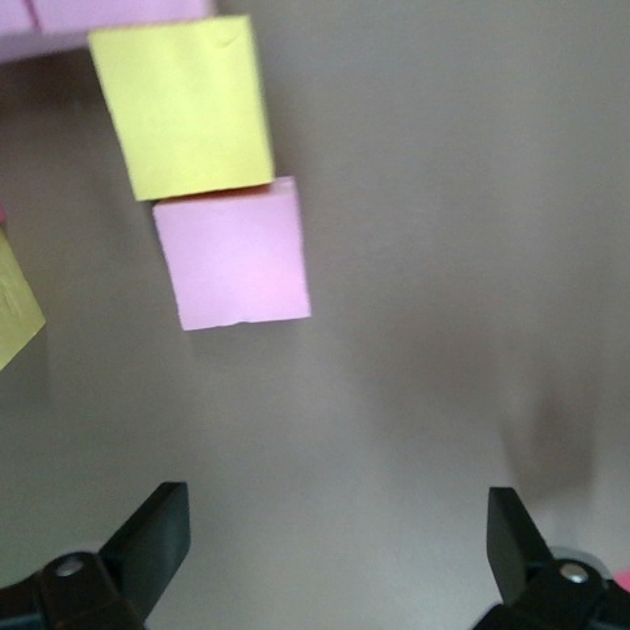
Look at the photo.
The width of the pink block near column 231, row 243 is 6 cm.
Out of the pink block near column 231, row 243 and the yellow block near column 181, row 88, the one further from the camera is the pink block.
